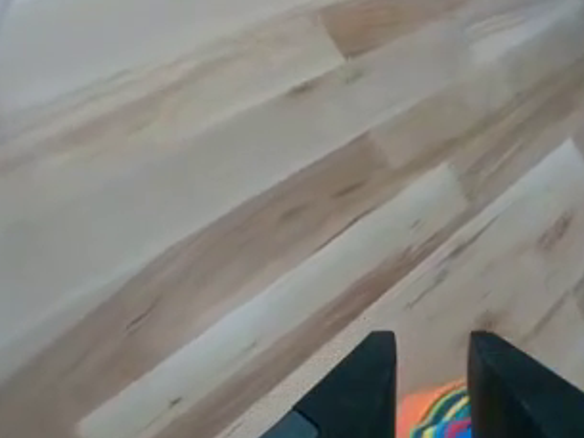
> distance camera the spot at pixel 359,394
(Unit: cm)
Roughly 7.7 centimetres
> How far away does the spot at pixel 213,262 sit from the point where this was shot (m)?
Roughly 0.324 metres
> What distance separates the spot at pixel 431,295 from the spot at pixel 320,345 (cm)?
Roughly 8.7 centimetres
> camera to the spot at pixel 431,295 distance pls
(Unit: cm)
Roughly 38.2 centimetres
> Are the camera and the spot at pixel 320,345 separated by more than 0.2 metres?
Yes
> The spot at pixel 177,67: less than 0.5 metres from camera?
Yes
